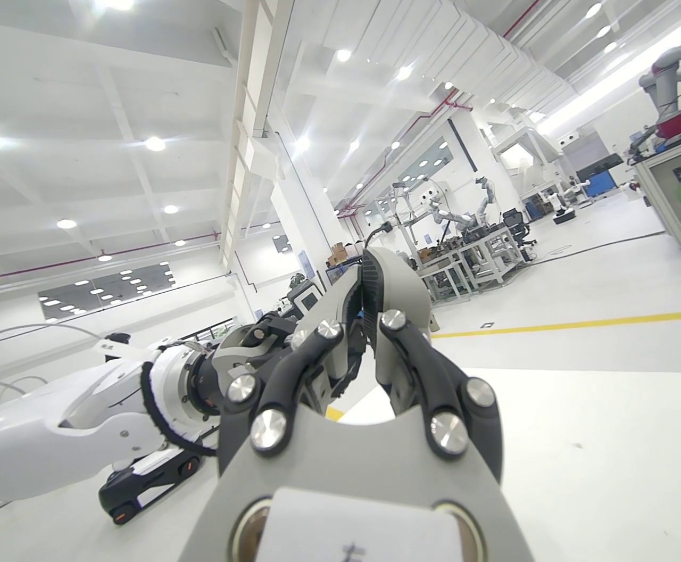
* **point (439, 299) distance to camera:** 4.42 m
* **point (628, 517) z distance from camera:** 0.23 m
* **sensor-to-point (313, 186) distance:** 4.80 m
* **farther from lens, point (104, 45) or point (574, 248):** Point (574, 248)
